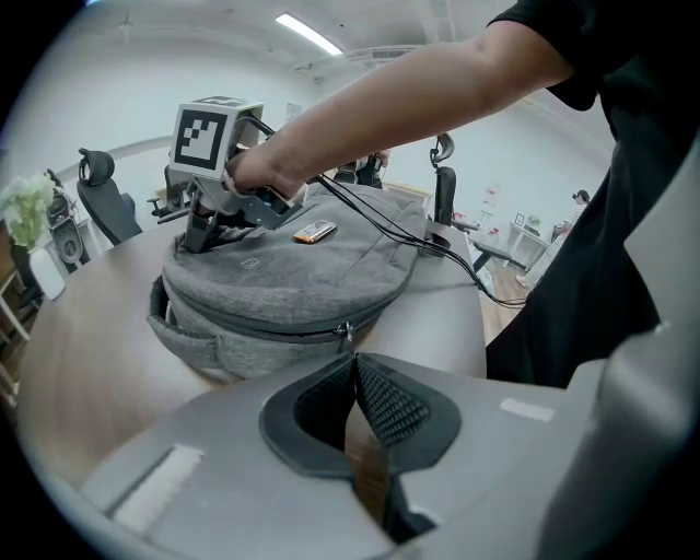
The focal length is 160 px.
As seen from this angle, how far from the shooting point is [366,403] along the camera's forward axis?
88mm

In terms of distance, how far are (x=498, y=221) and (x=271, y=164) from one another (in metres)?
3.508

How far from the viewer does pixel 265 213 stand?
0.555ft

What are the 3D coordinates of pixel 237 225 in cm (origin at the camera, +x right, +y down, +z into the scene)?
(-15.2, -6.6, 19.0)

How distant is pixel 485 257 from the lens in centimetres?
76.5

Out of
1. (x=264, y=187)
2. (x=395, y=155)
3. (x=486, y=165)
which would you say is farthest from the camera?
(x=395, y=155)

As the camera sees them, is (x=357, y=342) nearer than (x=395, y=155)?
Yes

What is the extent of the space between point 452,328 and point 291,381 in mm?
188

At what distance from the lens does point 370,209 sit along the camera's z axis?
0.330m

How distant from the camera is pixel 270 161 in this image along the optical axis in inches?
5.08

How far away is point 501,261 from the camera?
2389mm

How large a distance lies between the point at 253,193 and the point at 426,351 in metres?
0.245

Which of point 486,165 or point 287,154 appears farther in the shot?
point 486,165

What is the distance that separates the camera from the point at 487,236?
2.262 metres

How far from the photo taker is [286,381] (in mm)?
64

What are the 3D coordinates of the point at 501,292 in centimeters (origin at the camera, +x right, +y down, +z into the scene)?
(187.3, 22.2, 165.1)

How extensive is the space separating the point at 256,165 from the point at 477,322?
12.57 inches
